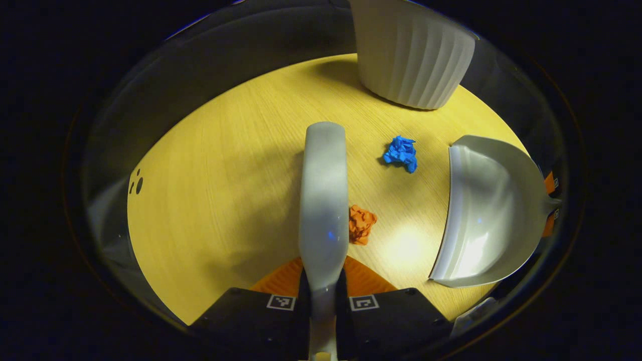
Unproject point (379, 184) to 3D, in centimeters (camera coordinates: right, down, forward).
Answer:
(6.3, 0.1, 16.3)

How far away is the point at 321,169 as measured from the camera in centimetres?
12.4

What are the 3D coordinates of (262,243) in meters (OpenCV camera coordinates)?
(-0.059, 0.070, 0.147)

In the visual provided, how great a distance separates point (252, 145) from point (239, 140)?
26 mm

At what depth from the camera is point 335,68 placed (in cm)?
25.0

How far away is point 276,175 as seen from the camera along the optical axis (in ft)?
0.562

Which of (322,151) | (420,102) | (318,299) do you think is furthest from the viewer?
(420,102)

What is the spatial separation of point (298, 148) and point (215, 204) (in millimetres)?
126

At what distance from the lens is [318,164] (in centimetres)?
12.6

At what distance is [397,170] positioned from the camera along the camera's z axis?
0.167 metres

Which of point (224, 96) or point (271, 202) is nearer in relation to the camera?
point (271, 202)

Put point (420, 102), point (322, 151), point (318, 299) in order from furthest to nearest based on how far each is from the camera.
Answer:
1. point (420, 102)
2. point (322, 151)
3. point (318, 299)

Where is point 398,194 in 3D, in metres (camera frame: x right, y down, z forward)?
(0.084, 0.014, 0.158)

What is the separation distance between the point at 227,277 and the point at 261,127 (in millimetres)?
222

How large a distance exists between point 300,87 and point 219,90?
185 mm

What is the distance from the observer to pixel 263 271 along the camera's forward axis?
5.36 inches

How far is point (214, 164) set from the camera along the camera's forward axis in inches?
7.11

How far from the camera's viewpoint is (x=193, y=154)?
0.191m

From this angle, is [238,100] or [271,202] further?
[238,100]

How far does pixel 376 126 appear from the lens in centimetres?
18.8

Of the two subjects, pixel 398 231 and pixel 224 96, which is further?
pixel 224 96

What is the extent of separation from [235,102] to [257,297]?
0.310 meters

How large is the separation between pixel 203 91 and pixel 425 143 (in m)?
0.418
